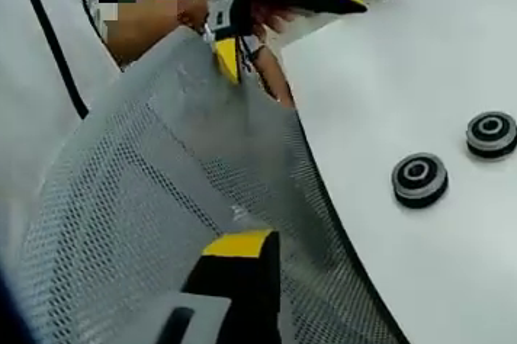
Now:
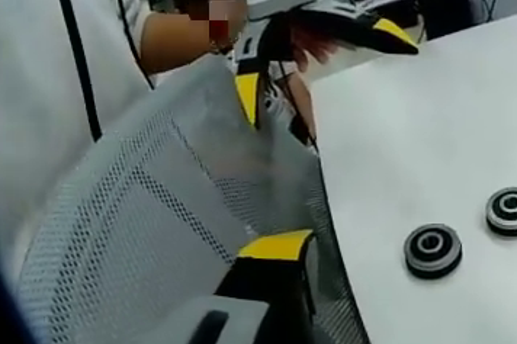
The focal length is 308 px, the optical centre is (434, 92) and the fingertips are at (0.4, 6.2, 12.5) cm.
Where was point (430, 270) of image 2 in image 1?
[418, 198]
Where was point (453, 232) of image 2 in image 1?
[437, 159]
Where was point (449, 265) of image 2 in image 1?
[436, 191]
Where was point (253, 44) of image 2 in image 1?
[225, 16]
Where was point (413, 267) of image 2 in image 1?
[401, 197]
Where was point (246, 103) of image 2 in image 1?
[228, 64]
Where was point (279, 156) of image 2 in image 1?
[257, 112]
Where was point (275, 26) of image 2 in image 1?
[240, 1]
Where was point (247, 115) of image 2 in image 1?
[229, 75]
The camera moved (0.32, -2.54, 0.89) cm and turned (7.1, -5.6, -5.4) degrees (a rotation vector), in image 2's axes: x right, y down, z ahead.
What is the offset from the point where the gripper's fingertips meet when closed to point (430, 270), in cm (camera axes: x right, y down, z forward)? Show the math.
Same point in image 1: (418, 198)
Lens distortion: too large to triangulate
Estimated depth ≈ 18.9 cm
Right of the camera ≈ -0.2 cm
Down from the camera ≈ 12.4 cm
From the fingertips = (right, down, depth) − fingertips = (-0.2, 12.4, 18.9) − (0.4, 6.2, 12.5) = (-0.6, 6.2, 6.4) cm
Would closing now pinch that exact spot? no
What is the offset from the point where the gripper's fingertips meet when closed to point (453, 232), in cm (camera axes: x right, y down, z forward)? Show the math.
Same point in image 1: (437, 159)
Lens distortion: too large to triangulate
Estimated depth ≈ 21.2 cm
Right of the camera ≈ 1.5 cm
Down from the camera ≈ 10.5 cm
From the fingertips = (right, down, depth) − fingertips = (1.5, 10.5, 21.2) − (0.4, 6.2, 12.5) = (1.1, 4.3, 8.7) cm
Would closing now pinch that exact spot? no
